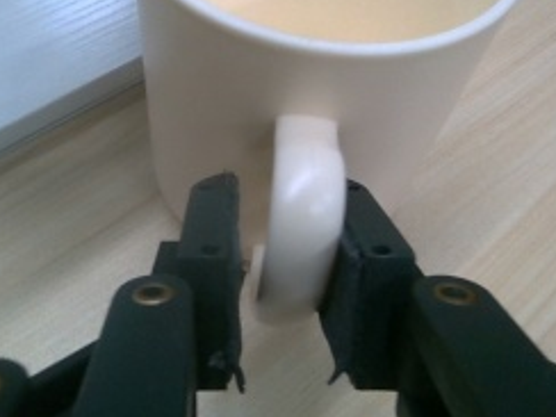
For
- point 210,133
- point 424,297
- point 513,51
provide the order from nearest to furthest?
point 424,297, point 210,133, point 513,51

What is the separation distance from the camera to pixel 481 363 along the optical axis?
0.061 meters

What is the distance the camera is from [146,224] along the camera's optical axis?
16.0 cm

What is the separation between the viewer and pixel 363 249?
80 millimetres

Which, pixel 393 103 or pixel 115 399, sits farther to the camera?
pixel 393 103

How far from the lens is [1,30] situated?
0.173 meters

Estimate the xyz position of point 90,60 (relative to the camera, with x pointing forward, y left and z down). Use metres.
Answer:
(0.171, 0.068, -0.054)

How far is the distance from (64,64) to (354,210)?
0.129m

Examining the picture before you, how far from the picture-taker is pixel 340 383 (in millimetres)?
145

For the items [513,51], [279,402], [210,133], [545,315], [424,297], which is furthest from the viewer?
[513,51]

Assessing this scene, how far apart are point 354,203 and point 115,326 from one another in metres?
0.050

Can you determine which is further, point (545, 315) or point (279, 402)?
point (545, 315)

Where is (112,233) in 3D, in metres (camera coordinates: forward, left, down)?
(0.157, 0.054, 0.008)

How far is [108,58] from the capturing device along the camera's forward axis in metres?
0.173

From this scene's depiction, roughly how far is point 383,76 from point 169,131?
5.5 cm

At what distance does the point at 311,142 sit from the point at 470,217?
11.1 centimetres

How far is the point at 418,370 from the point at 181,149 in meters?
0.074

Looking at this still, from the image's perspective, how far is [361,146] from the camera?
0.101m

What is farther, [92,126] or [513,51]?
[513,51]

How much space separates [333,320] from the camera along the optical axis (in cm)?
8.9

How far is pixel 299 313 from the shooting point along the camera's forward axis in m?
0.092

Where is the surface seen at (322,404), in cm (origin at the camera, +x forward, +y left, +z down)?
(14.1, -1.2, 5.4)

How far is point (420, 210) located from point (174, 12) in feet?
0.398
